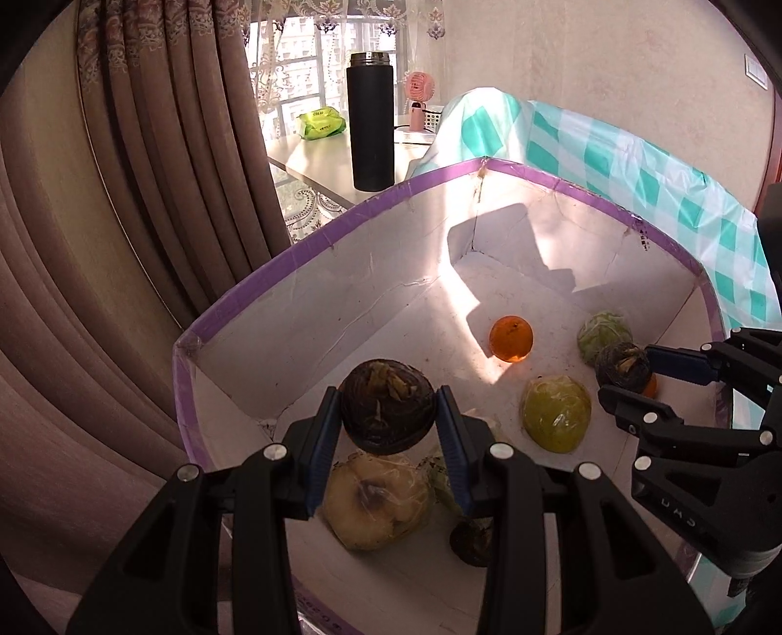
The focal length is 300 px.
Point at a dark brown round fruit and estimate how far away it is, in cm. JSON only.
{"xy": [386, 397], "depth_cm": 11.0}
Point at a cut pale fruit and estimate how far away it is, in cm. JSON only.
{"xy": [376, 499], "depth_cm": 14.8}
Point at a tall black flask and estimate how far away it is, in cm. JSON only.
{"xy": [370, 74], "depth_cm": 29.8}
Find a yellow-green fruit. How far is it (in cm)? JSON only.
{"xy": [555, 413], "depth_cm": 18.1}
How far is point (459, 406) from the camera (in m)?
0.219
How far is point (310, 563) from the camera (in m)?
0.089
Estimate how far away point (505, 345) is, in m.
0.224
